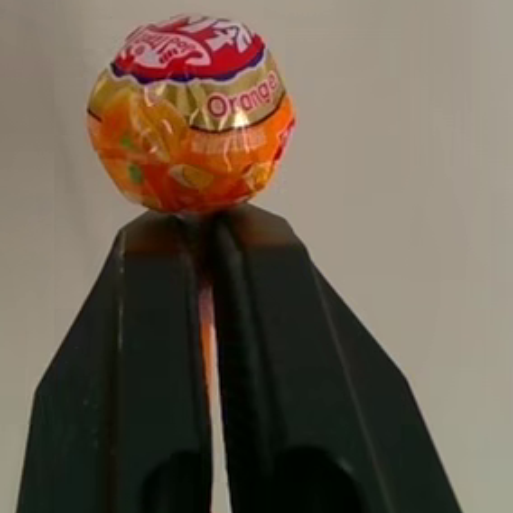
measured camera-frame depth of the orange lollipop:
0.087 m
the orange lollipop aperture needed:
0.026 m
